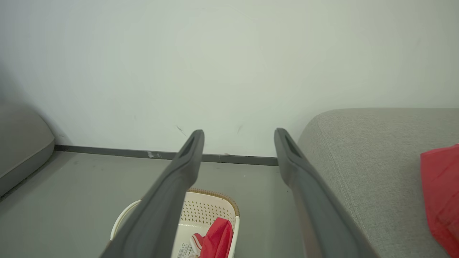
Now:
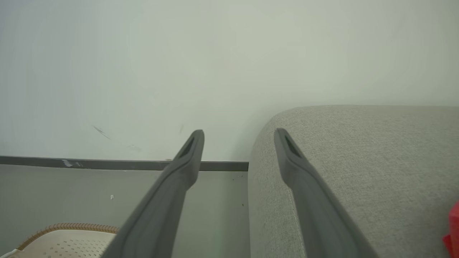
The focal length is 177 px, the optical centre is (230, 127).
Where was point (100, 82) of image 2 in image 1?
[188, 94]
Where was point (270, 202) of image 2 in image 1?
[316, 165]
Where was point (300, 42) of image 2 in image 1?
[336, 62]
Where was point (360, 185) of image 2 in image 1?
[375, 148]
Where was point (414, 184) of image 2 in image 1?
[412, 147]
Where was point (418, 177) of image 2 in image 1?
[416, 144]
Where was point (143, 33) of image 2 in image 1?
[223, 61]
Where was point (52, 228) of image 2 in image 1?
hidden
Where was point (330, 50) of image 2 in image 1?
[360, 67]
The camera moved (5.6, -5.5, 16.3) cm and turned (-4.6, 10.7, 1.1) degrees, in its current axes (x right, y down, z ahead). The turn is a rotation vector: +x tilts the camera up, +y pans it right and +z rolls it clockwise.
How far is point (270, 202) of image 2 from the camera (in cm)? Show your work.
Match in image 1: (316, 165)
Lens distortion: small
Corrected for the turn = (316, 165) rotated by (4.6, -10.7, -1.1) degrees = (278, 147)
Shift in y = 147 − 202 = -55 px
Pixels from centre = 147 − 127 = 20 px
Depth = (focal length × move down − pixels from centre × move ahead) / shift = (177 × (-5.5) − 20 × 16.3) / (-55) = (-973.5 − 326) / (-55) = -1299.5 / (-55) = 23.6 cm
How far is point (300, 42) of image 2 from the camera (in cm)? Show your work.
Match in image 1: (336, 62)
Lens distortion: small
Corrected for the turn = (336, 62) rotated by (4.6, -10.7, -1.1) degrees = (296, 50)
Shift in y = 50 − 42 = 8 px, too small to triangulate
Depth by eye ≈ 36.6 cm
